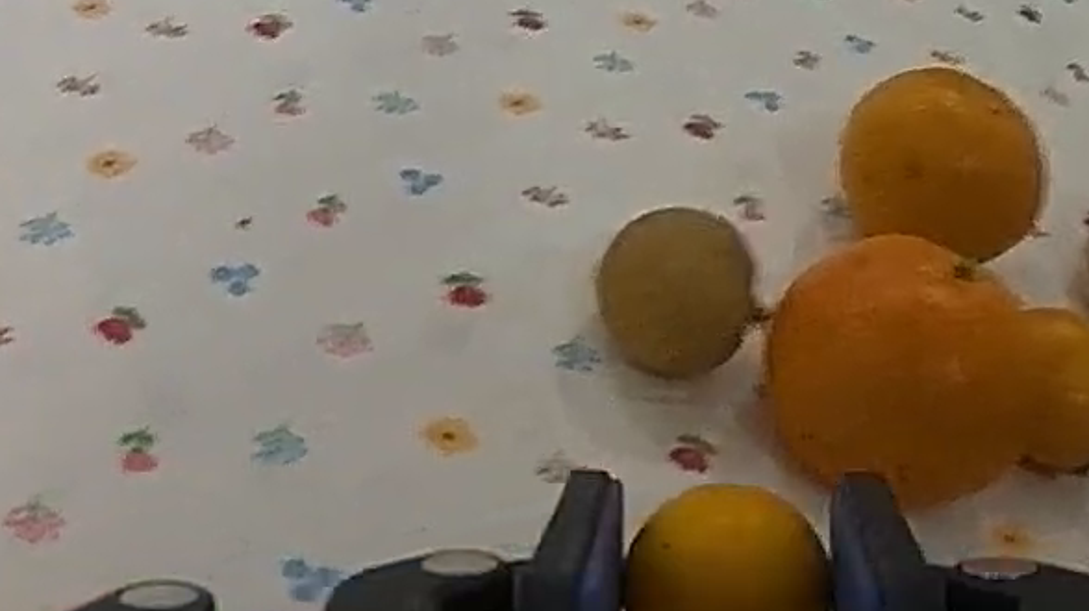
Tearing strips off a print of this image starting at its bottom, which of the small yellow-green round fruit at pixel (671, 284) or the small orange fruit at pixel (938, 150) is torn away first?
The small yellow-green round fruit.

If the small yellow-green round fruit at pixel (671, 284) rolls and bumps the small orange fruit at pixel (938, 150), does the small orange fruit at pixel (938, 150) get pushed right or left as the camera sees it?
Right.

With y measured upward from the image's bottom edge, which of the small orange fruit at pixel (938, 150) or the small yellow-green round fruit at pixel (671, 284) comes first when sorting by y ascending?
The small yellow-green round fruit.

To close the gap between the small yellow-green round fruit at pixel (671, 284) and the small orange fruit at pixel (938, 150) by moving only the small orange fruit at pixel (938, 150), which way should the arm slide it in the image, left or right?
Left.

